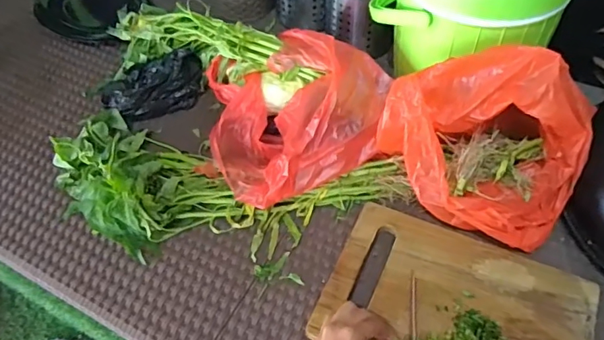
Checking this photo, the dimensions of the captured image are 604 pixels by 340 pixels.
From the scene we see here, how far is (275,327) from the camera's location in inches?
23.23

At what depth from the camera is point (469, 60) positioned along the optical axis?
1.930 feet

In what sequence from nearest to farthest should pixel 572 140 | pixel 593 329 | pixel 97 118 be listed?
1. pixel 593 329
2. pixel 572 140
3. pixel 97 118

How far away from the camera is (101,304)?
24.21 inches

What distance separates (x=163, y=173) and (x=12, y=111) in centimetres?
36.4

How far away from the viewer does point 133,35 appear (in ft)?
2.829

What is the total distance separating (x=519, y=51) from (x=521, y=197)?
17.3cm

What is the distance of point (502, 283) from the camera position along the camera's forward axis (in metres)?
0.590

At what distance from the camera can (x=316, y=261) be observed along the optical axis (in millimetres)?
638

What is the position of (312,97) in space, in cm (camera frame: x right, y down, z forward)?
(1.4, -10.0, 67.9)

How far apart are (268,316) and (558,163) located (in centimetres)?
41.8

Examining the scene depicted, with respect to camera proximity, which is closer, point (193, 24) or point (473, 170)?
point (473, 170)

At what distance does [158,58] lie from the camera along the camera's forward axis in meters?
0.839

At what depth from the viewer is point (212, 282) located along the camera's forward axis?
0.626 metres

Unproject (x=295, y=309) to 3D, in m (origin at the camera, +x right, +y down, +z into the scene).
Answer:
(-0.009, 0.171, 0.603)

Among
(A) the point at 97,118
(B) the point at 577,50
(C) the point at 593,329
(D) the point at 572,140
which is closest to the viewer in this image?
(C) the point at 593,329

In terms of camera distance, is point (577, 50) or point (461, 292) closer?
point (461, 292)

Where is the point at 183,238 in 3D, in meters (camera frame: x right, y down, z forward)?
(-0.160, 0.092, 0.665)

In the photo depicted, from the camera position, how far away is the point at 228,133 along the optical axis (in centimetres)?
70.9

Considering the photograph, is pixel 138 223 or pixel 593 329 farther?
pixel 138 223

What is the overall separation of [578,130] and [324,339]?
401 mm

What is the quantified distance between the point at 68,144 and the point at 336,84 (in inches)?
15.51

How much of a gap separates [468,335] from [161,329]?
35.7 cm
